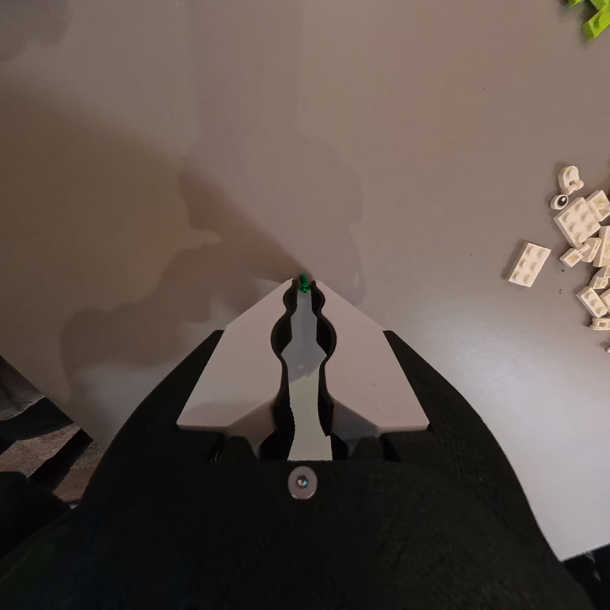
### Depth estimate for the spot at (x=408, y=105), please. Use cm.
Approx. 12.8 centimetres.

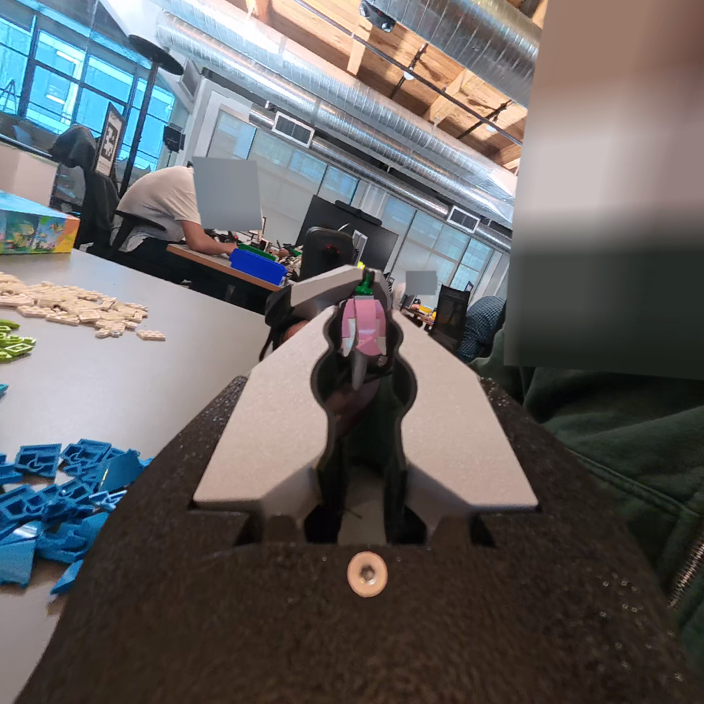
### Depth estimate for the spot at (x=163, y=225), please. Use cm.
Approx. 171.3 centimetres.

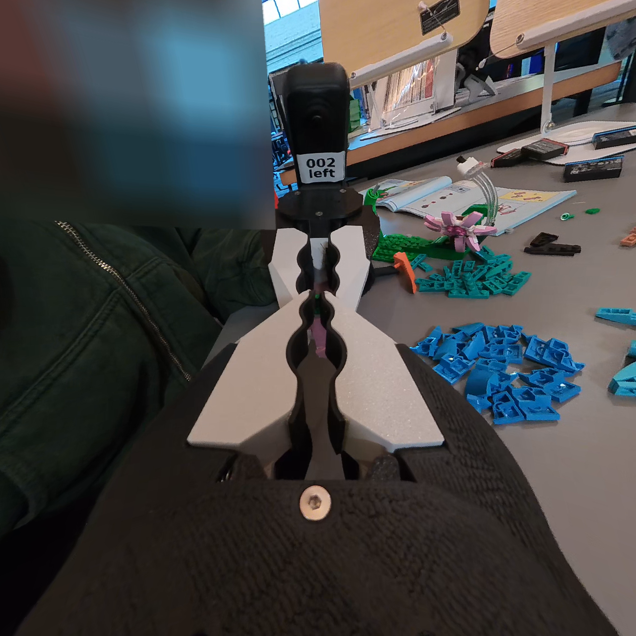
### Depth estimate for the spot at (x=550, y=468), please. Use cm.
Approx. 13.1 centimetres.

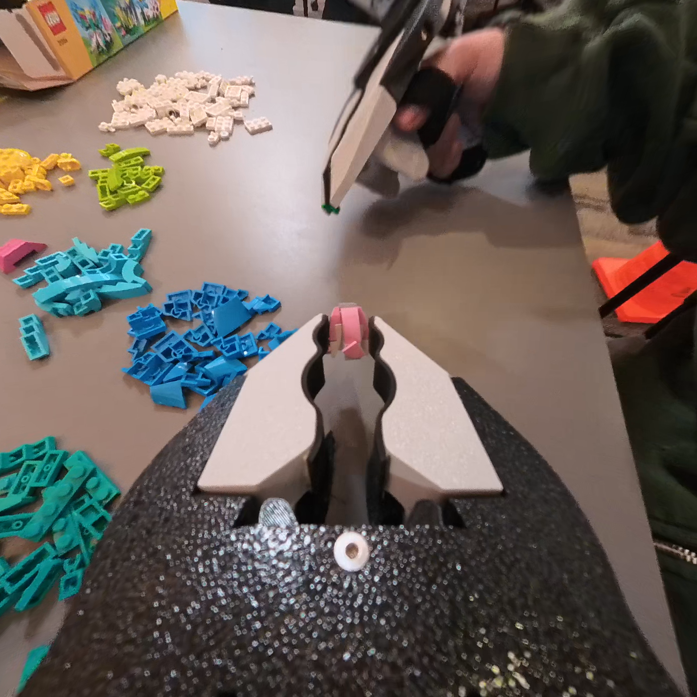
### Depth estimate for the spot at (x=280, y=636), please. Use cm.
Approx. 4.1 centimetres.

